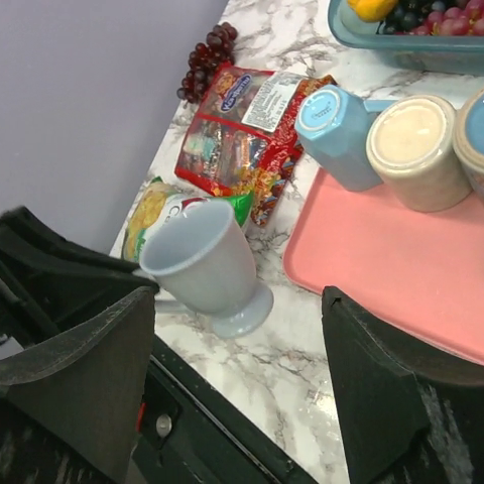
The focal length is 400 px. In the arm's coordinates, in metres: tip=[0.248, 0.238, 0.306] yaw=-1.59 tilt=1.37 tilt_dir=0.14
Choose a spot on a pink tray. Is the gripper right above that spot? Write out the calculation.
Pink tray: at (425, 271)
Where the gripper would land: (443, 372)
Offset right in the picture: about 0.002 m
Offset up in the picture: about 0.096 m
Picture right, in the arm's axes = (cos(yaw), sin(yaw)) = (cos(-1.59), sin(-1.59)) = (-0.019, -1.000)
Picture up, in the arm's axes = (-sin(yaw), cos(yaw)) = (1.000, -0.019)
Move = offset right * picture right + offset up * picture up = 0.002 * (-0.019, -1.000) + 0.096 * (1.000, -0.019) = (0.096, -0.004) m
Target = tip + move = (0.248, 0.238) + (0.096, -0.004) = (0.344, 0.234) m
Distance to move = sqrt(0.096^2 + (-0.004)^2) = 0.096 m
Lined up (within 0.02 m)? 0.096 >= 0.02, so no
